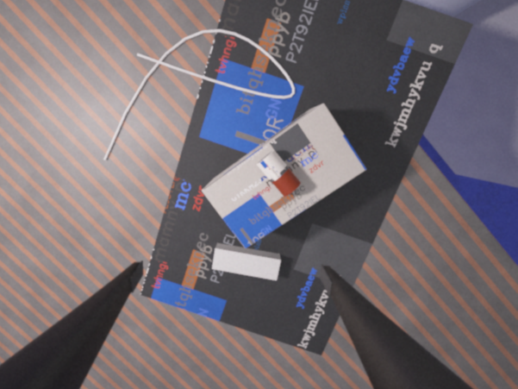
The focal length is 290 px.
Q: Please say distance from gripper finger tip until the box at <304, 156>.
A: 22.5 centimeters.
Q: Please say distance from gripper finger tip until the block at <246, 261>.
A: 31.2 centimeters.
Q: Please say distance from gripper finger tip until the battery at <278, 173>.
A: 18.9 centimeters.
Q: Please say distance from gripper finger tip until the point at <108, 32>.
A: 43.0 centimeters.
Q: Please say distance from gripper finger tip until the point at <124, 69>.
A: 39.7 centimeters.
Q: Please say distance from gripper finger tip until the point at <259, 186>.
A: 21.0 centimeters.
